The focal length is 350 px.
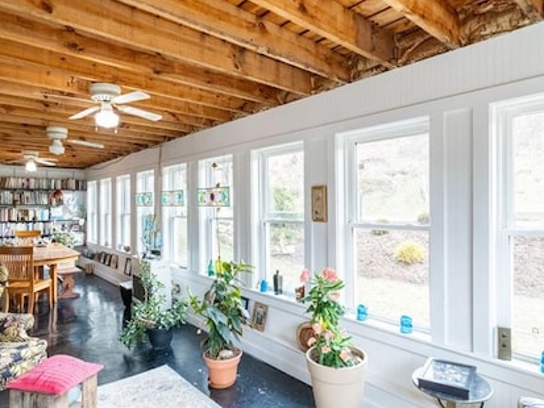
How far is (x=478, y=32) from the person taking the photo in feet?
6.78

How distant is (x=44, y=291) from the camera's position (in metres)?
5.93

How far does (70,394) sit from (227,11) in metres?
2.46

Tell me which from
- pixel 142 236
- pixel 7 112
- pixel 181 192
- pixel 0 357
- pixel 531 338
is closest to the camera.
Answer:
pixel 531 338

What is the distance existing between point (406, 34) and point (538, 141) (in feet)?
3.54

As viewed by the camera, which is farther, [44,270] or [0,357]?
[44,270]

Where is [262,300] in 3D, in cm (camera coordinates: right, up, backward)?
(-9, -96, -349)

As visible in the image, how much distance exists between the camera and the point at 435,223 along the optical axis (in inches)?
87.1

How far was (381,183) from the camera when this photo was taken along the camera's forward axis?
2673mm

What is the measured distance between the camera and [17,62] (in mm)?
2408

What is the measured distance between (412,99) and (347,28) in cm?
63

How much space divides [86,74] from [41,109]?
1.38 m

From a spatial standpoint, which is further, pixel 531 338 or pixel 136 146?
pixel 136 146

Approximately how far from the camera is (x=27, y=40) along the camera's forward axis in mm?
2078

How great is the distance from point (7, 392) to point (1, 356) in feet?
2.51

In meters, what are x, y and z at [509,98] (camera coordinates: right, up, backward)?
(1.27, 0.57, -1.89)

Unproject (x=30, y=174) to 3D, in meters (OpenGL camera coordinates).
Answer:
(-5.26, 0.64, -7.84)

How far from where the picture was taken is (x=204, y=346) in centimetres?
305

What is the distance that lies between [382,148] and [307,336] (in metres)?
1.64

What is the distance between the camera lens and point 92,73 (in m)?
2.69

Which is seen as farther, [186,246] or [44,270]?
[44,270]

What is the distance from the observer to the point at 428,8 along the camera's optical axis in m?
1.88

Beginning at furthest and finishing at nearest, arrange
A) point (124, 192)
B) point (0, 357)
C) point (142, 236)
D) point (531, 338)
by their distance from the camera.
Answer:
point (124, 192) > point (142, 236) > point (0, 357) > point (531, 338)
